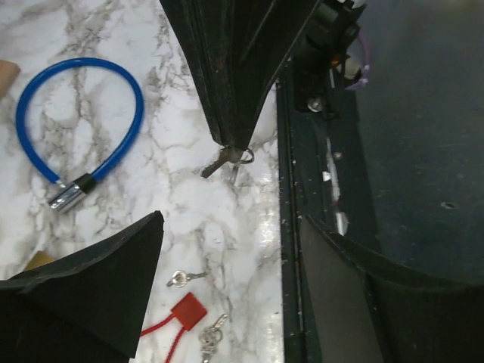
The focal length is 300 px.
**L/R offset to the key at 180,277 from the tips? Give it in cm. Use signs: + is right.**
-7.5

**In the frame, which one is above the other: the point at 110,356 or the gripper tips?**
the gripper tips

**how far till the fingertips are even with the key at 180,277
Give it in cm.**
6.9

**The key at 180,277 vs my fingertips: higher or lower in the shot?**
lower

